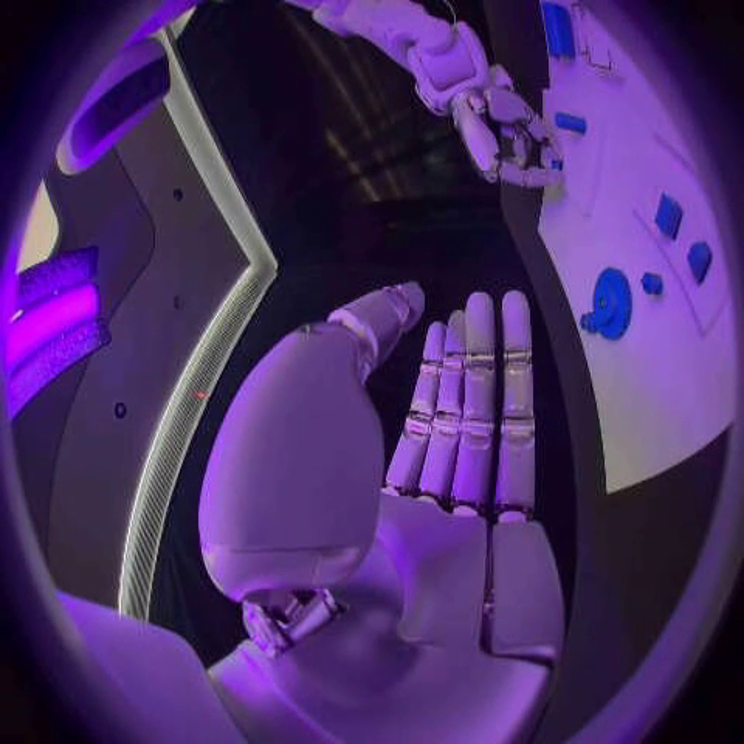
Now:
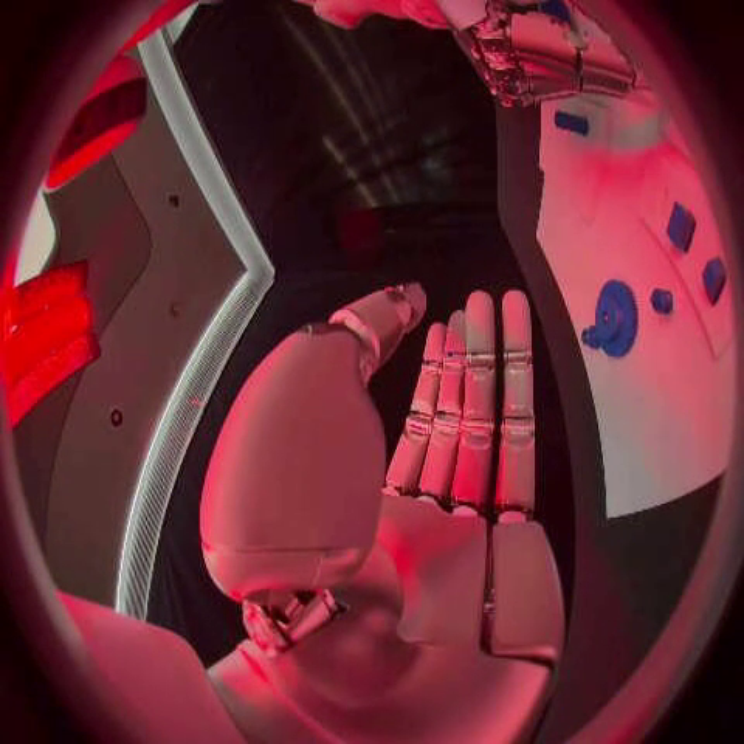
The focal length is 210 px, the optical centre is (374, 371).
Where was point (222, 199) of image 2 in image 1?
[224, 194]
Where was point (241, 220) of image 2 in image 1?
[243, 215]
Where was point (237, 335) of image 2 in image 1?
[240, 329]
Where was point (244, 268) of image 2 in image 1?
[247, 262]
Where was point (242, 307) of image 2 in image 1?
[245, 301]
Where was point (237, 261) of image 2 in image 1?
[241, 254]
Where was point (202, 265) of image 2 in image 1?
[204, 260]
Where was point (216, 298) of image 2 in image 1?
[218, 292]
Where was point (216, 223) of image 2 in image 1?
[218, 218]
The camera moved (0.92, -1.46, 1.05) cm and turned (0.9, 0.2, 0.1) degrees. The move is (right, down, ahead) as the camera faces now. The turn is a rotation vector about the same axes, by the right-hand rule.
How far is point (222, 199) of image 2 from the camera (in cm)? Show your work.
In image 1: (224, 194)
Lens distortion: too large to triangulate
Depth by eye ≈ 126.0 cm
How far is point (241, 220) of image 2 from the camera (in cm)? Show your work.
In image 1: (243, 215)
Lens distortion: too large to triangulate
Depth by eye ≈ 144.7 cm
